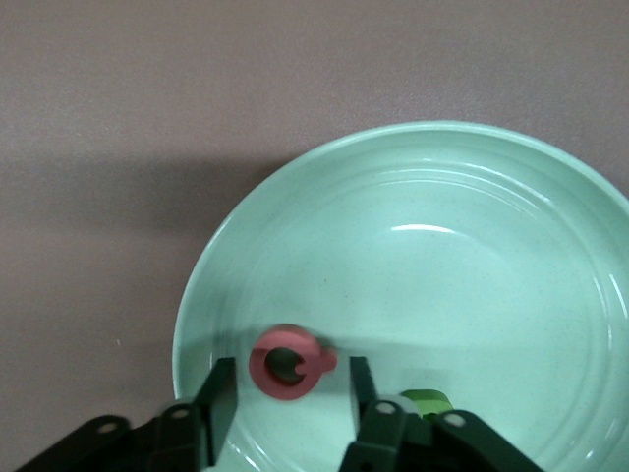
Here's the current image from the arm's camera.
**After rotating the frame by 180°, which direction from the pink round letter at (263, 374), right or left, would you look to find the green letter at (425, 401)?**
left

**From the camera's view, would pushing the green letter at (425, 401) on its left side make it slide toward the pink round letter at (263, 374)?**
no

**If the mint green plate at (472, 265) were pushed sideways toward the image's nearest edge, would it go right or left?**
right

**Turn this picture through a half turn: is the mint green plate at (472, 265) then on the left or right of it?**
left

